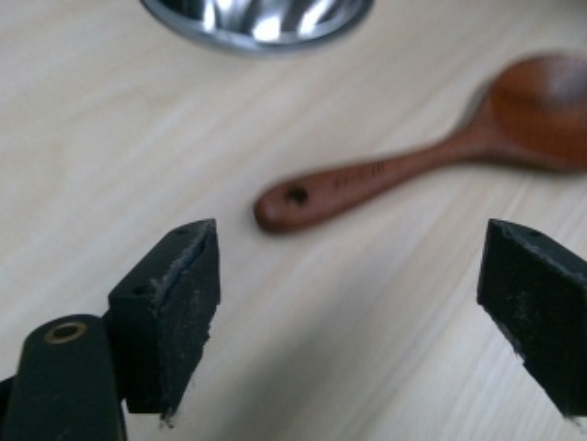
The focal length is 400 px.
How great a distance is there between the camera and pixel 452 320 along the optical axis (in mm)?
157

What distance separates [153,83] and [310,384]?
158 mm

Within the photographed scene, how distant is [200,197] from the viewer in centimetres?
17.4

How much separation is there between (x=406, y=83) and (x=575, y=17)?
14.8 centimetres

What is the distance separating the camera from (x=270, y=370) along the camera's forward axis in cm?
14.4

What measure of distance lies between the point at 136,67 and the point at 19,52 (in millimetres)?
56

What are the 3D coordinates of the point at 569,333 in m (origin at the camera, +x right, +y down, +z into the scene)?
(0.050, 0.020, 0.069)

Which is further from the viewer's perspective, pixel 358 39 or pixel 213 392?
pixel 358 39

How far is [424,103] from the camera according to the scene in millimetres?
209

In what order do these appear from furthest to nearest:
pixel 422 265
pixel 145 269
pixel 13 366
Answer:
pixel 422 265 > pixel 13 366 > pixel 145 269

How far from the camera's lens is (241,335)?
5.87 inches

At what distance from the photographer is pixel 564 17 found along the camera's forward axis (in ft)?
0.84

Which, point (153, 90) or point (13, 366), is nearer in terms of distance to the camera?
point (13, 366)

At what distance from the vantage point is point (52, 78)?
19.7cm

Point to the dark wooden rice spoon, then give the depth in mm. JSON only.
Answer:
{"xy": [468, 153], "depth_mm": 180}

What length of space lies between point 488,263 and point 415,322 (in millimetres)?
69

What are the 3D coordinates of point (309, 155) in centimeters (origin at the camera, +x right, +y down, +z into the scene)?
(0.8, -3.1, 18.8)

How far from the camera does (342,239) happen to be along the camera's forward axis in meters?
0.17
